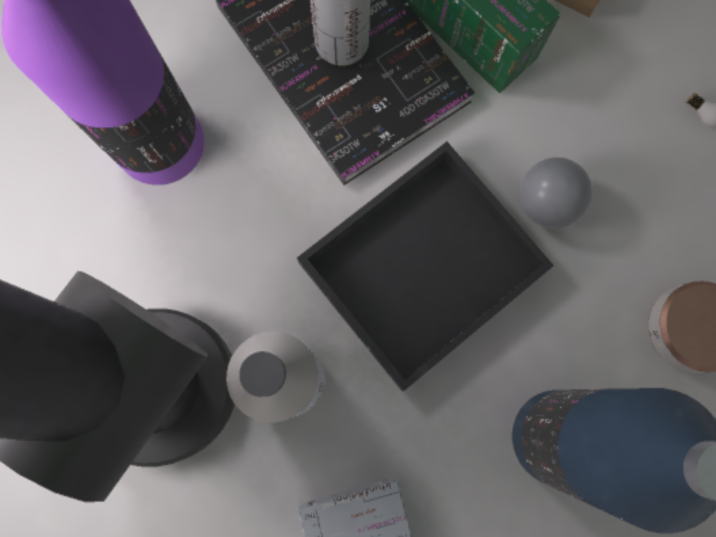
- dist the bulb at column 708, row 110 to the ball at column 556, row 193: 20.4cm
- depth reading for the ball at column 556, row 193: 64.6cm
- the bulb at column 708, row 110 camera depth: 70.8cm
- estimated 3D distance, point column 377, row 275 to the bottle at column 274, row 377: 23.5cm
- the bottle at column 274, row 377 range from camera: 48.3cm
